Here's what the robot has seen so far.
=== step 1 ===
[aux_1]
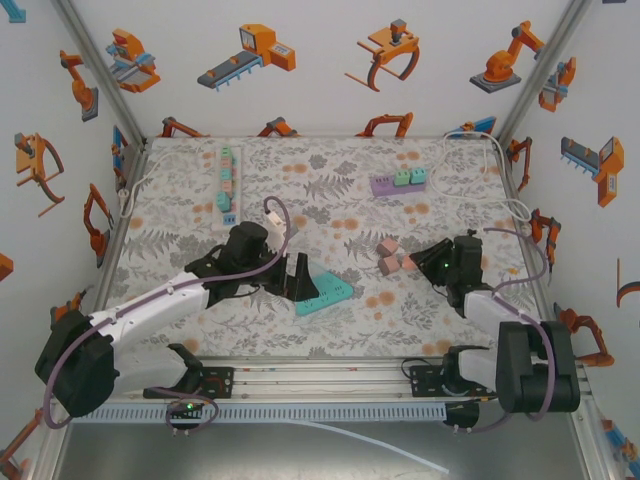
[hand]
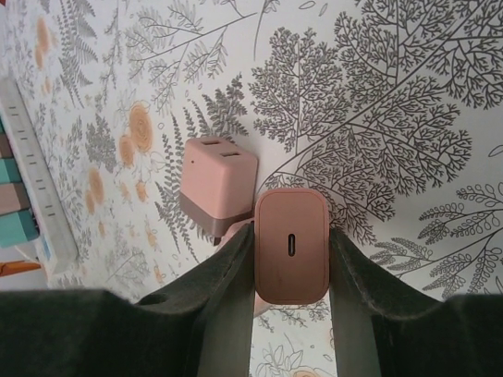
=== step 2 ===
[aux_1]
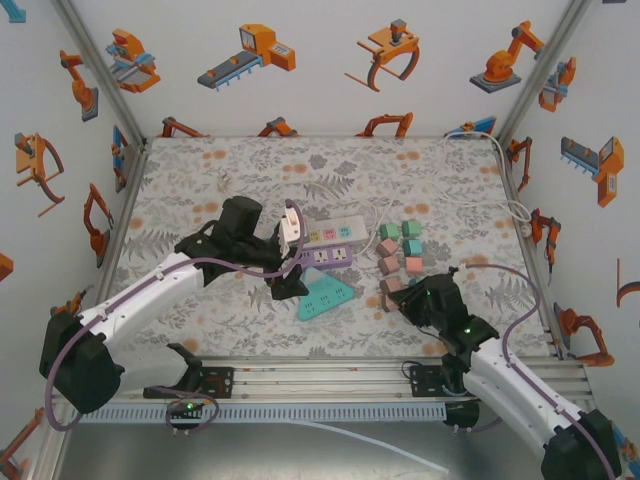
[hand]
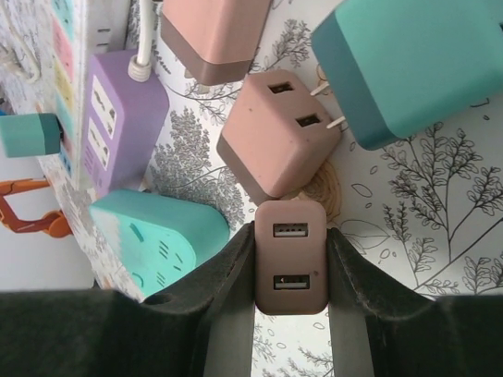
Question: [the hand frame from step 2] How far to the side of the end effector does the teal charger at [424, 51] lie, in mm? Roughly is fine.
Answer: 32 mm to the right

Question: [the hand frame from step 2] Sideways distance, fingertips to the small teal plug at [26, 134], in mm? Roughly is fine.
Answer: 250 mm to the left

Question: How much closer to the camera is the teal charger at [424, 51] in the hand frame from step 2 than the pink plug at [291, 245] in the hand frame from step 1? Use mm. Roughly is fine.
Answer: 48 mm

